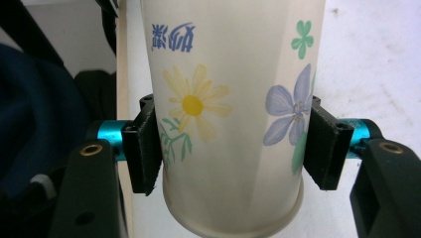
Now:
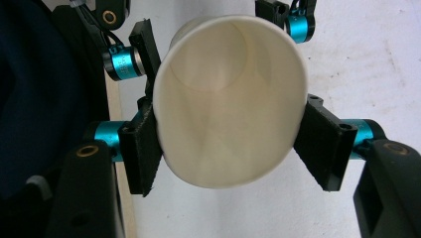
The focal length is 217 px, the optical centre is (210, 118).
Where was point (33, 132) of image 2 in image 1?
hidden
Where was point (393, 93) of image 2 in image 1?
[403, 132]
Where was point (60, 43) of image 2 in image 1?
[79, 99]
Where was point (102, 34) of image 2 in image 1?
moved
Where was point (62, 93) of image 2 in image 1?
[74, 144]
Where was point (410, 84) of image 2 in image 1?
[418, 123]
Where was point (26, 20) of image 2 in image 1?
[54, 81]
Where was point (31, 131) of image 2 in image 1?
hidden
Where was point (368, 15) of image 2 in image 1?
[361, 64]
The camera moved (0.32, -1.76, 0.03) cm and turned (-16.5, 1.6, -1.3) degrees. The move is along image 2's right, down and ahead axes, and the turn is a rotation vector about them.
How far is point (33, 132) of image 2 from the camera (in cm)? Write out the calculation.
Match in image 1: hidden, so can't triangulate
Estimated depth ≈ 22.7 cm
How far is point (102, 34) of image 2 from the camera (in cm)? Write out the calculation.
Match in image 1: it moved, so can't triangulate
Estimated depth ≈ 9.1 cm
